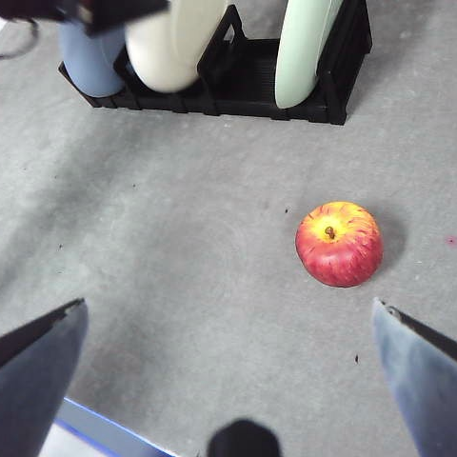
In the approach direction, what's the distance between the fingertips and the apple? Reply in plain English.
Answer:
Roughly 206 mm.
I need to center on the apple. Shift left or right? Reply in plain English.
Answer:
Confirmed: right.
